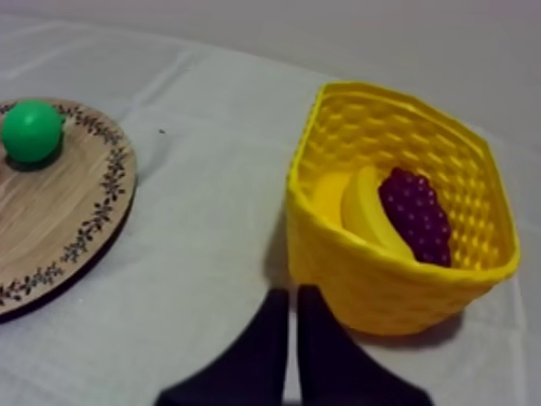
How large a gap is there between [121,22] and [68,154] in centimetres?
36.8

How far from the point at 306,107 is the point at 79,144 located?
0.952 ft

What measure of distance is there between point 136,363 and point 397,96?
0.330 metres

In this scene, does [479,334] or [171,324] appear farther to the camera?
[479,334]

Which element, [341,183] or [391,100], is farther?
[341,183]

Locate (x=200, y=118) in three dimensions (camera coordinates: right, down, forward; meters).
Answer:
(-0.084, -0.100, 0.485)

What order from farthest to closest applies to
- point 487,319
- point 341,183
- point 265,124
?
point 265,124 → point 341,183 → point 487,319

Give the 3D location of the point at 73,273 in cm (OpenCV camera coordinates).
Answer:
(-15.0, 5.3, 29.2)

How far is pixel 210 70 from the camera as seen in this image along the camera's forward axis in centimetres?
57.5

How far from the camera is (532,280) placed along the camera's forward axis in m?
0.382

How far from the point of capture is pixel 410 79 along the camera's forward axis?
61.0cm

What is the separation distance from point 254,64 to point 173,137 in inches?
9.01

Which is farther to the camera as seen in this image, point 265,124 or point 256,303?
point 265,124

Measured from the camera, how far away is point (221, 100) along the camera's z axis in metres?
0.520

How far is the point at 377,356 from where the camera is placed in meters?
0.297

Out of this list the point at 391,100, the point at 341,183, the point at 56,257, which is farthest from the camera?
the point at 341,183

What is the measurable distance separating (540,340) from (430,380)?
0.139 metres

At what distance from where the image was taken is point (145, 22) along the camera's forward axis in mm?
644

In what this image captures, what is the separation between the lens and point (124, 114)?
0.466m

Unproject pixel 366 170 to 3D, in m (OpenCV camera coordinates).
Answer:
(0.097, -0.033, 0.416)

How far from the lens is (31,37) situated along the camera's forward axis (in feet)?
1.932

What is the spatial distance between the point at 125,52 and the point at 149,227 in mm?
357

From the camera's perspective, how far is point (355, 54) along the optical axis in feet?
1.995
